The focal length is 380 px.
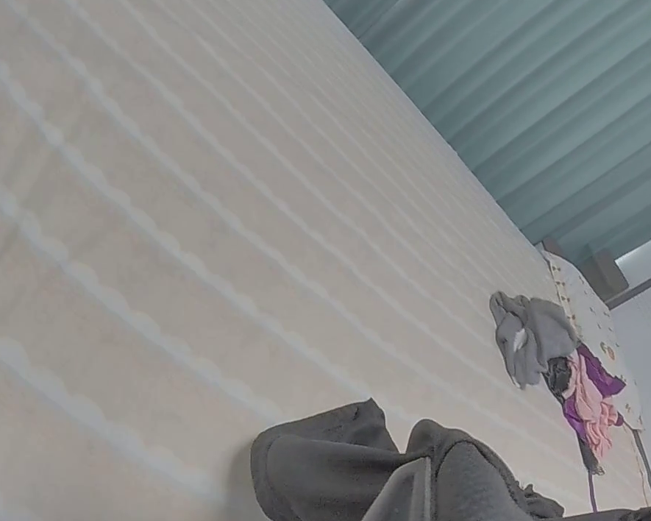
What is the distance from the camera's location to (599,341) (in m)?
0.981

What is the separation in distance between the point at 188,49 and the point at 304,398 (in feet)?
1.564

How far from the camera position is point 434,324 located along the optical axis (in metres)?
0.546

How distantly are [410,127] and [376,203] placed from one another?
561 millimetres

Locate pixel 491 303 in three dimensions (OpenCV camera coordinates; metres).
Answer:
(0.342, 0.091, 0.741)

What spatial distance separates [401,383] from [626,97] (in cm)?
170.0

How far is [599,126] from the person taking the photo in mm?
1365

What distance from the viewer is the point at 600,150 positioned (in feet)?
4.644

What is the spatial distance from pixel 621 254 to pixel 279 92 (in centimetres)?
192.6

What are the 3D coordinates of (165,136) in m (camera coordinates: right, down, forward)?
(-0.170, -0.127, 0.394)

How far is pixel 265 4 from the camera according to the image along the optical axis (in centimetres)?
81.2

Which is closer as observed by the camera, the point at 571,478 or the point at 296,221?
the point at 296,221

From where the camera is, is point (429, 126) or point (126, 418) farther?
point (429, 126)

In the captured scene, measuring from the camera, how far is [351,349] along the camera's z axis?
40.6cm

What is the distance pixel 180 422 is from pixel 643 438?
1.458m

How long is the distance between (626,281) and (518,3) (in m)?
1.411

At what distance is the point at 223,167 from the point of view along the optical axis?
431 mm

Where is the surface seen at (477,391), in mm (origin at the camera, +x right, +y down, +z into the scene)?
(219, 198, 516)

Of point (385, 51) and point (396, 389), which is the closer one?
point (396, 389)

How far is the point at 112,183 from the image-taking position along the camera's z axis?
1.061ft

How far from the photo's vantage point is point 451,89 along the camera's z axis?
153.0 cm

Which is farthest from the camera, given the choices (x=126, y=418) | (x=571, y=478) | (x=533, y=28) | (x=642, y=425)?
(x=533, y=28)

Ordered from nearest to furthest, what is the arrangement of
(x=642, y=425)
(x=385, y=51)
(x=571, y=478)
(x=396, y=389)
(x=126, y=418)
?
(x=126, y=418) → (x=396, y=389) → (x=571, y=478) → (x=642, y=425) → (x=385, y=51)
